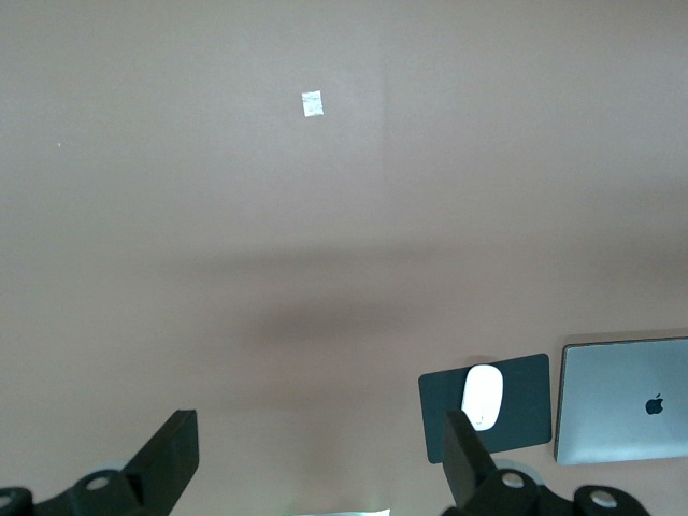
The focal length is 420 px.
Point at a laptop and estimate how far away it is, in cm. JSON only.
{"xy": [625, 389], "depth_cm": 65.3}
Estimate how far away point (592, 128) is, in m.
0.567
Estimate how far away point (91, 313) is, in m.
0.586
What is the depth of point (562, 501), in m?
0.103
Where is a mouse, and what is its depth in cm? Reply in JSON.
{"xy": [484, 389], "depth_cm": 63.4}
